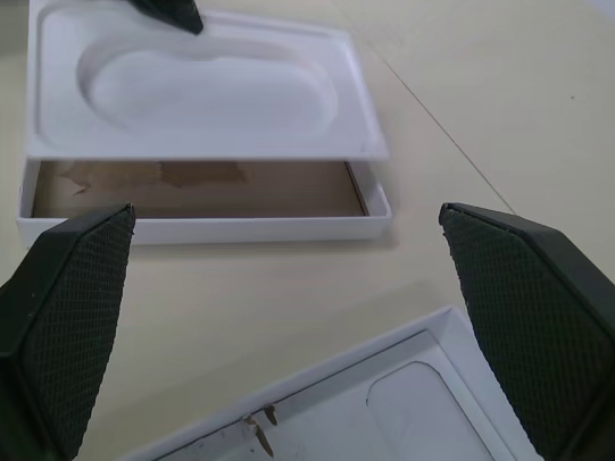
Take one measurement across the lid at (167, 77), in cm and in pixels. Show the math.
Real size ≈ 18.7 cm
Edge pixels: (28, 75), (363, 81)
Size in pixels = √((363 − 28)² + (81 − 75)²) = 335 px
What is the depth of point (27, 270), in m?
0.07
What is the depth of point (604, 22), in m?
0.49
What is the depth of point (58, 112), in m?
0.20
